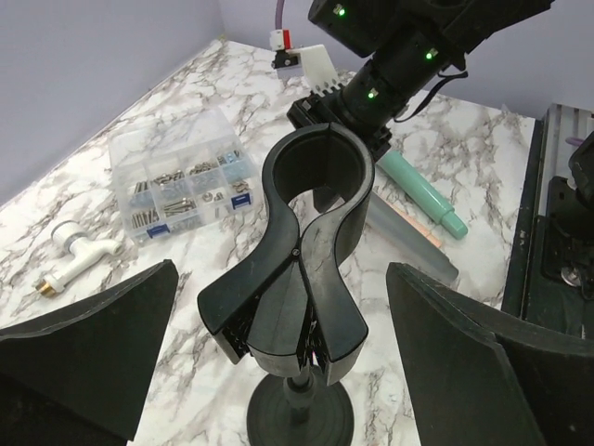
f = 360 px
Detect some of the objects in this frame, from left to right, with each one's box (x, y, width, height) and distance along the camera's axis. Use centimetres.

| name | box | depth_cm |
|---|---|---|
| white pipe fitting | [35, 221, 88, 75] | 47.8 |
| clear plastic organizer box | [110, 109, 152, 134] | 58.2 |
| black plastic clamp holder | [198, 124, 176, 262] | 11.3 |
| gray plastic tube | [366, 193, 92, 91] | 46.3 |
| green marker | [377, 150, 91, 90] | 51.2 |

